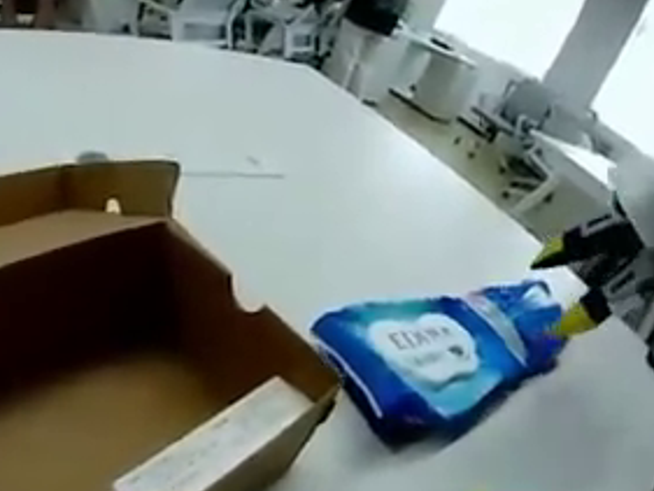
lens-to-spot at (194, 101) distance (inches): 29.2
the spot at (171, 401) camera distance (inches): 11.5
distance from the spot at (171, 401) to the spot at (615, 45) (inches): 201.9
